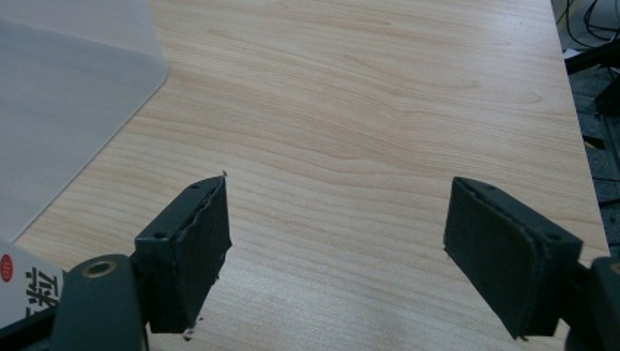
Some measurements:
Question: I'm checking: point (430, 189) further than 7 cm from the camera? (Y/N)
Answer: Y

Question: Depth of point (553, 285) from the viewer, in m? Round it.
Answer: 0.06 m

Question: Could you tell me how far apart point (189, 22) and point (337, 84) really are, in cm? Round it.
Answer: 15 cm

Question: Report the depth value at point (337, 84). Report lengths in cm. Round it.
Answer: 22 cm

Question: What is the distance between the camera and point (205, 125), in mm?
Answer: 201 mm

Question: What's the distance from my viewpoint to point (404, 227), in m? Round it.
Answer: 0.16 m

